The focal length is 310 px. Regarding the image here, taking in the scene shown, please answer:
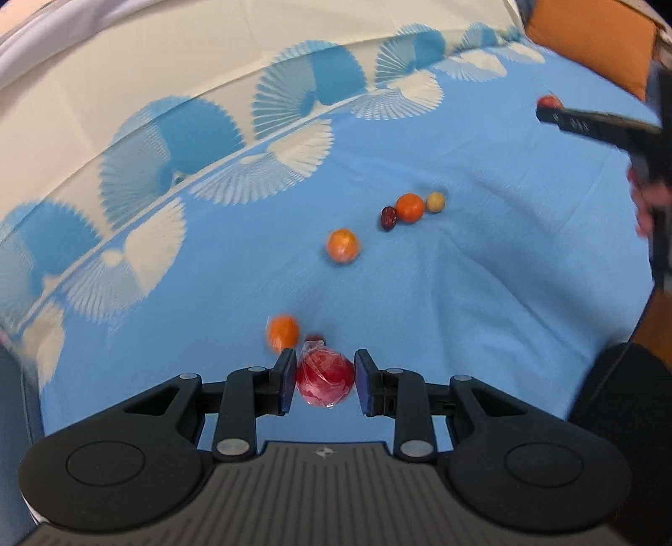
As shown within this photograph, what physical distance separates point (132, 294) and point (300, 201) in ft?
0.949

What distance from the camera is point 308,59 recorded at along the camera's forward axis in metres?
0.475

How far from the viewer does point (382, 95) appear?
21.97 inches

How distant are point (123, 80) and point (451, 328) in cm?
55.9

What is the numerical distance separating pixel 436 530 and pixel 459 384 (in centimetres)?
6.5

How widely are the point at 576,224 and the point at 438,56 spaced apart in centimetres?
56.4

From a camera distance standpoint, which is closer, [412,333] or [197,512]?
[197,512]

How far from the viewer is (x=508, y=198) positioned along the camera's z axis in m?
0.375

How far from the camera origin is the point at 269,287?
0.370 metres

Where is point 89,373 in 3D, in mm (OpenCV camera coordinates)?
(-349, 136, 347)

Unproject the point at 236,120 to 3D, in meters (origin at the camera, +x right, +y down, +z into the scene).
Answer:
(-0.157, -0.278, 0.476)

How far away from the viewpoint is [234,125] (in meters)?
0.480

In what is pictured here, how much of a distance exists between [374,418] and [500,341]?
148 millimetres

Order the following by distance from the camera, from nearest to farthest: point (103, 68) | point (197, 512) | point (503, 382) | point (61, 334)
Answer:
1. point (197, 512)
2. point (503, 382)
3. point (103, 68)
4. point (61, 334)

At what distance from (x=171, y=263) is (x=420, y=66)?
0.697 m

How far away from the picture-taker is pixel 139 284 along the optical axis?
0.412 metres

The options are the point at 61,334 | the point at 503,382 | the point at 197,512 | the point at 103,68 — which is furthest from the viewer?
the point at 61,334

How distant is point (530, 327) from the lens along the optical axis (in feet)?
0.910

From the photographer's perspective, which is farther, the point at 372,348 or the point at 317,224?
the point at 317,224

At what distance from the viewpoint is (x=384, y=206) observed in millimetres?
405

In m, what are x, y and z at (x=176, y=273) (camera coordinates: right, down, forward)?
(-0.215, -0.010, 0.410)

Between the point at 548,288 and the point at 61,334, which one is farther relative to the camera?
the point at 61,334

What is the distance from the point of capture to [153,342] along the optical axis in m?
0.358
